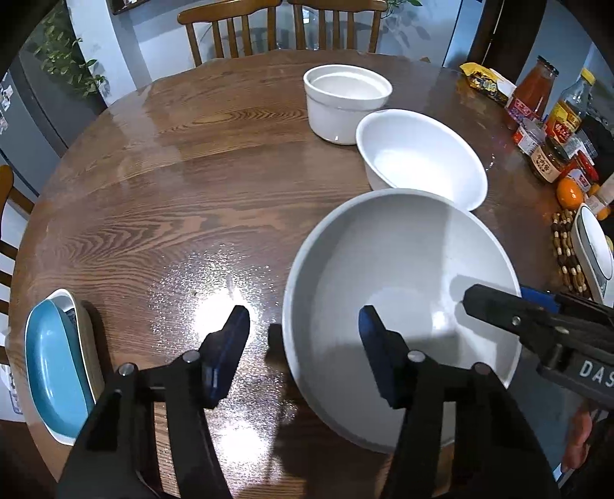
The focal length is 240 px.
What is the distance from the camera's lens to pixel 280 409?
127 millimetres

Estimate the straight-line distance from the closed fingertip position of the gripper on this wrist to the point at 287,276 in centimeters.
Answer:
4.1

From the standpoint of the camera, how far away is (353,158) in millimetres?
214

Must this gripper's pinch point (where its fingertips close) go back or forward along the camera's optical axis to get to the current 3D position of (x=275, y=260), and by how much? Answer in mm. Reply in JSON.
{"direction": "forward", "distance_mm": 40}

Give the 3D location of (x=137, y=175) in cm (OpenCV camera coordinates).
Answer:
(-19.9, -8.7, 21.0)

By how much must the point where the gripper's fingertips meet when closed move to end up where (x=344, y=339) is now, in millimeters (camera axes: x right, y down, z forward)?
(22, 17, 0)

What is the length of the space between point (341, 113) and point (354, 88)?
6.5cm

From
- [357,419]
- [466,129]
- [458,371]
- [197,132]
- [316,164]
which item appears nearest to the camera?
[458,371]

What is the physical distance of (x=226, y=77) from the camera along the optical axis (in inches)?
11.95

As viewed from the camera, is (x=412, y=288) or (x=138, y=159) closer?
(x=412, y=288)

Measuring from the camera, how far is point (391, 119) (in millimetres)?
181

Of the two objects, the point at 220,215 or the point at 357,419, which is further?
the point at 220,215

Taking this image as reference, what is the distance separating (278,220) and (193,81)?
0.364 m

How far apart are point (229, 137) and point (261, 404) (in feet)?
0.835

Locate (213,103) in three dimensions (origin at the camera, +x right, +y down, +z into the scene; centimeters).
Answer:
(-13.2, -20.6, 26.4)

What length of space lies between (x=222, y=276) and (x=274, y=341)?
6.0 cm

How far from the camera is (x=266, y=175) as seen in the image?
20.4cm

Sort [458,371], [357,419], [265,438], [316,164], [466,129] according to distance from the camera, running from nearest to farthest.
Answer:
[458,371] → [357,419] → [265,438] → [316,164] → [466,129]

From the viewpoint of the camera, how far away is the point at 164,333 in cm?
14.4

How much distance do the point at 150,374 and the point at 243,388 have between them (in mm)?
82

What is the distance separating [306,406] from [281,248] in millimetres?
114

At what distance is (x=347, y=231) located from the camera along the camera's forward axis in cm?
12.8

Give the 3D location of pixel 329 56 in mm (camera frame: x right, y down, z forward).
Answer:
(41, -383, 345)

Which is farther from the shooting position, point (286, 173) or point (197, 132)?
point (197, 132)

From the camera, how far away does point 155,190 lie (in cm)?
20.0

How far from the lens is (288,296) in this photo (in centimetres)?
10.1

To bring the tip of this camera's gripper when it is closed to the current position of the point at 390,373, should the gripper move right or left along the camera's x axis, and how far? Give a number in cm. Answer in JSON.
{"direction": "right", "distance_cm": 2.9}
